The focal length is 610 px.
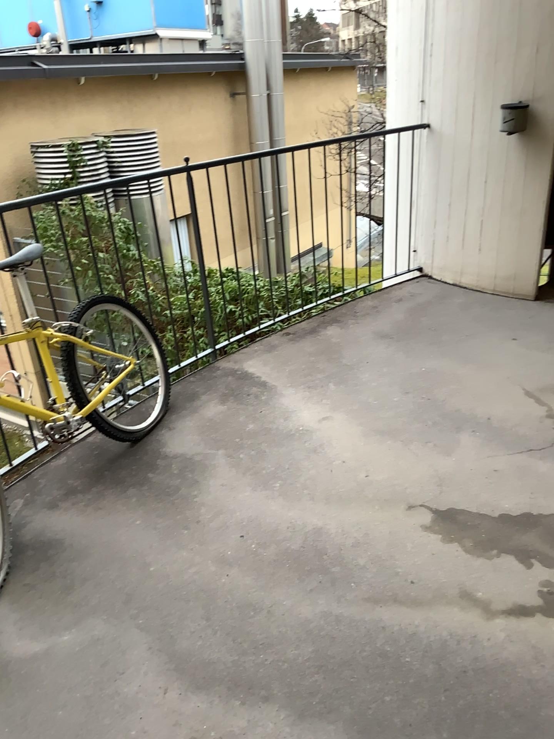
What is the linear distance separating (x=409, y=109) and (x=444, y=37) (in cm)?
52

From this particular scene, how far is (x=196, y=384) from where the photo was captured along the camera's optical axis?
305 centimetres

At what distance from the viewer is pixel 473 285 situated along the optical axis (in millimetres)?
4086

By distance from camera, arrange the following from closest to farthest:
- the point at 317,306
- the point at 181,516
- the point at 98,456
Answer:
the point at 181,516
the point at 98,456
the point at 317,306

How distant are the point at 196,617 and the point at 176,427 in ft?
3.54

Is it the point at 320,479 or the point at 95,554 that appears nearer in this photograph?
the point at 95,554

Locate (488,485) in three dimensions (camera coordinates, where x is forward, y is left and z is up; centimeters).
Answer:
(222, -77, -45)

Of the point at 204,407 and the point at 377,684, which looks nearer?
the point at 377,684

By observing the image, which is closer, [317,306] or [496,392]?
[496,392]

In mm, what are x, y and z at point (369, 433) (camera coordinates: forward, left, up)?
(2596, -397, -303)

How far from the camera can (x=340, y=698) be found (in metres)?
1.50

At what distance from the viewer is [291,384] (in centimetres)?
304

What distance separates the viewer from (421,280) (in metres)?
4.42

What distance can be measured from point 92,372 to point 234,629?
1.22 metres

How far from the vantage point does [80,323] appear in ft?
8.13

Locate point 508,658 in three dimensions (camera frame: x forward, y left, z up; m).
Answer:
(1.57, -0.60, -0.76)

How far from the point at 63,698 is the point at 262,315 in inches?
96.0

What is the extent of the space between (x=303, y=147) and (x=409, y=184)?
107cm

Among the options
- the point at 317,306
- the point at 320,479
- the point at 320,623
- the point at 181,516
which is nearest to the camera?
the point at 320,623

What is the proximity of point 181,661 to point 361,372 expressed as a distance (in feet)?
5.94

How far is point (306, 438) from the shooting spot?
101 inches

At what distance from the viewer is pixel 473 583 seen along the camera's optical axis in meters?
1.81

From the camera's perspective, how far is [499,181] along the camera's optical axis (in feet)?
12.3
